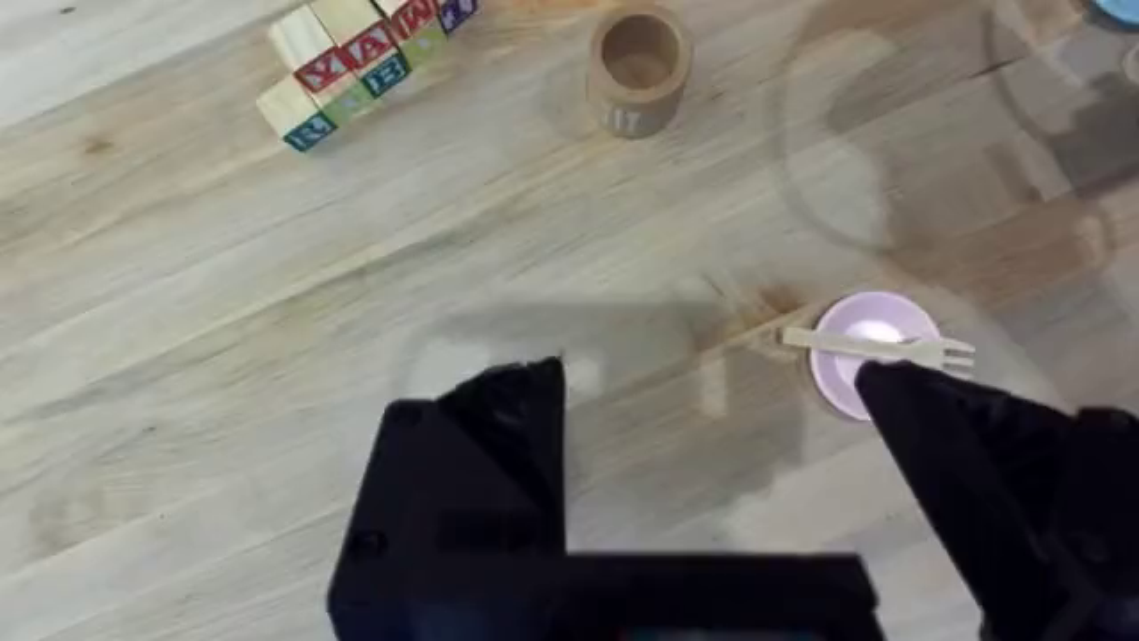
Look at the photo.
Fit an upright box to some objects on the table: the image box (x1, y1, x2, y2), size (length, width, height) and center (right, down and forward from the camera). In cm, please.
wooden letter block: [269, 5, 351, 93]; [3.3, 3.0, 6.1]; [-15.1, -15.6, 39.9] cm
wooden letter block: [258, 75, 336, 151]; [3.3, 3.0, 3.1]; [-17.2, -12.9, 41.2] cm
wooden letter block: [311, 73, 376, 126]; [2.9, 1.3, 3.0]; [-14.1, -13.8, 41.2] cm
wooden letter block: [400, 18, 447, 69]; [3.0, 0.9, 2.5]; [-9.2, -17.6, 41.7] cm

